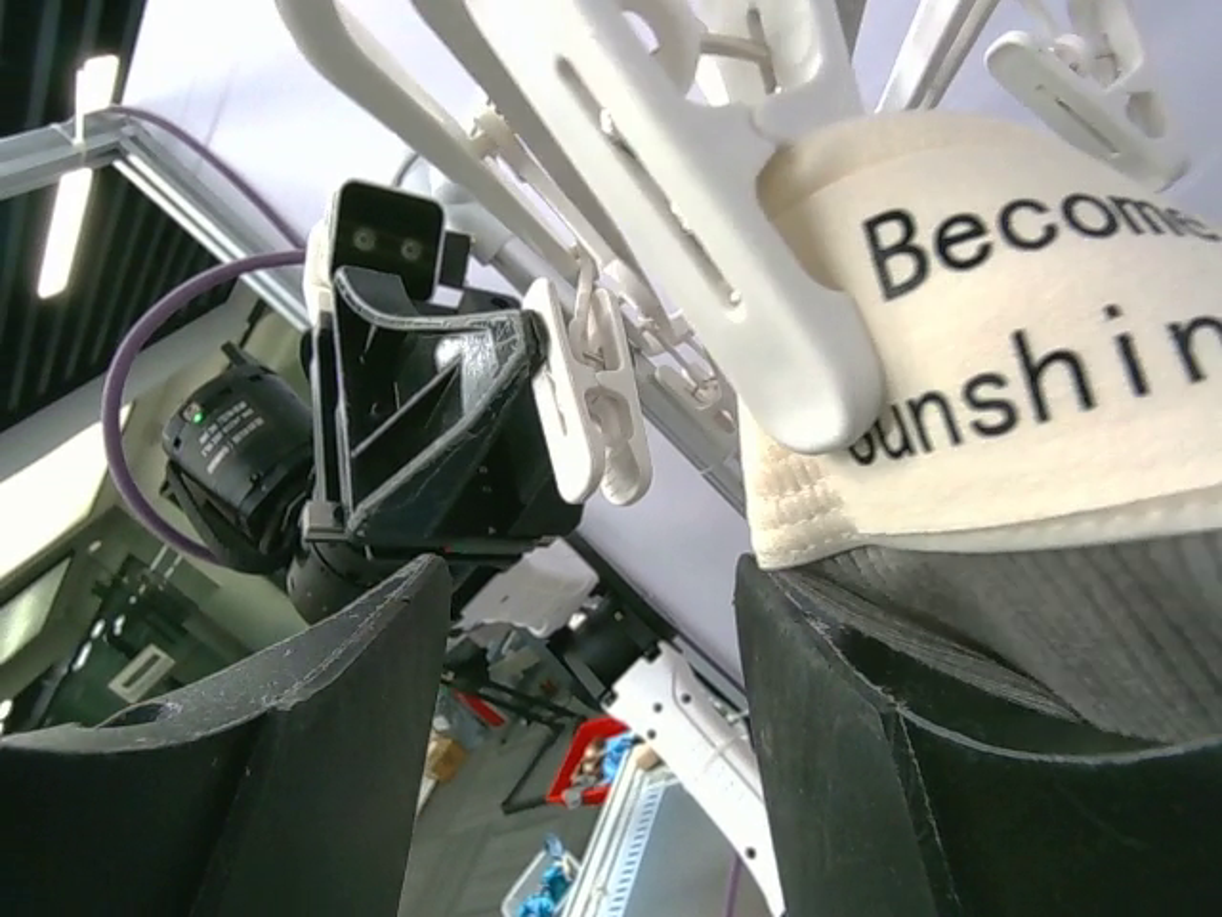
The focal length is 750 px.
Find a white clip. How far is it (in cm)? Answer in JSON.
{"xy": [587, 402], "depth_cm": 16.0}
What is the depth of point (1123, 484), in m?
0.076
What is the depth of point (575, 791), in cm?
239.9
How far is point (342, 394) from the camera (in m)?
0.224
